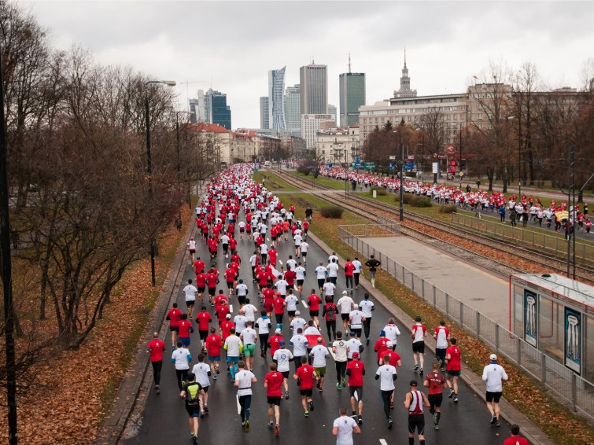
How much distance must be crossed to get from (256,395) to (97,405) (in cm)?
320

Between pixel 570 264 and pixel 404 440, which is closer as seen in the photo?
pixel 404 440

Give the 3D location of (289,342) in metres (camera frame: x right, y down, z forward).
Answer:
(-0.21, 3.16, 17.43)

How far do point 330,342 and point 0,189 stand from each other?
31.5ft

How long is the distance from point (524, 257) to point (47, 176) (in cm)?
2193

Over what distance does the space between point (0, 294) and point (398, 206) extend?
43.2 m

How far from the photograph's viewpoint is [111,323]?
2025cm

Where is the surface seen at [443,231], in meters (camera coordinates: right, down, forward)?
(9.44, 0.58, 42.46)

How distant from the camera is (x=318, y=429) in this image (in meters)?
11.9

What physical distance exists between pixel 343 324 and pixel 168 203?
41.2 ft

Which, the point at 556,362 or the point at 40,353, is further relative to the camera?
the point at 556,362

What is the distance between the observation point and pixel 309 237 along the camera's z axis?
40.3 meters

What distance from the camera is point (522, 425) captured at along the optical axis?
1174 cm

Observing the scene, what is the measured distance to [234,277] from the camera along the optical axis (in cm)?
2251

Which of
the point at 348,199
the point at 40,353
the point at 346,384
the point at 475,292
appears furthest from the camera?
the point at 348,199

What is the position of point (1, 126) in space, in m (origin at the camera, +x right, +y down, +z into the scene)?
(-4.53, -1.48, 10.24)

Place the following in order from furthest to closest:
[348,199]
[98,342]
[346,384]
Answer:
[348,199], [98,342], [346,384]

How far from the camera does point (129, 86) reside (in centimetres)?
5608

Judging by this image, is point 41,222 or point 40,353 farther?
point 41,222

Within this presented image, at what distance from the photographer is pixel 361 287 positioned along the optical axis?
24921mm

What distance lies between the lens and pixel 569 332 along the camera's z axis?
13868mm

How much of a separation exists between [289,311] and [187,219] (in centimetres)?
3669

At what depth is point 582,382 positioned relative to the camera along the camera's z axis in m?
12.1
